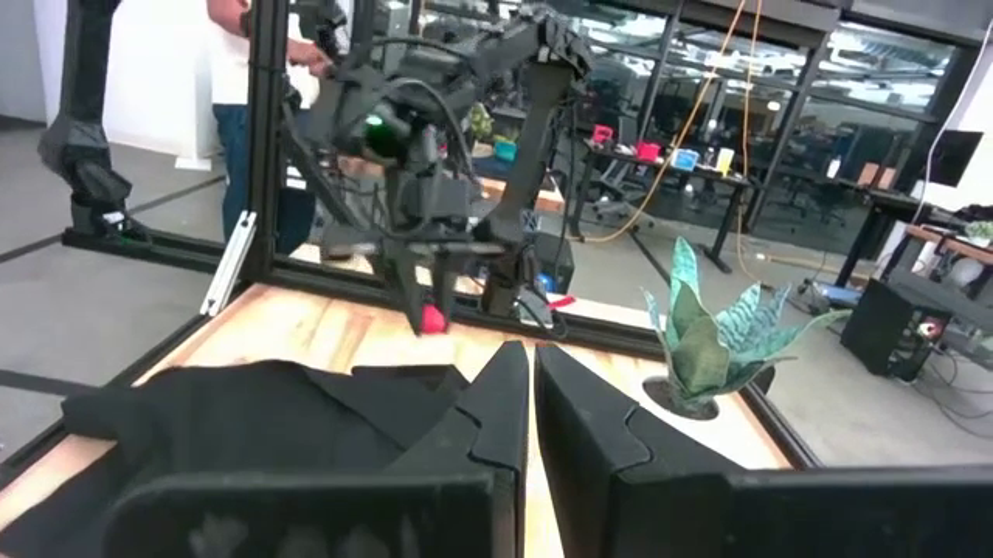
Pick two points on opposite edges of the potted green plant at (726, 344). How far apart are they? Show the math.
Real size ≈ 14.9 cm
Endpoints: (694, 417), (753, 286)
Size in pixels = √((753 - 694)² + (417 - 286)²) = 144 px
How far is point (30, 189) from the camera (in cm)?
298.0
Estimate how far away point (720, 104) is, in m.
4.377
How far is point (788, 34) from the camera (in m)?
4.201
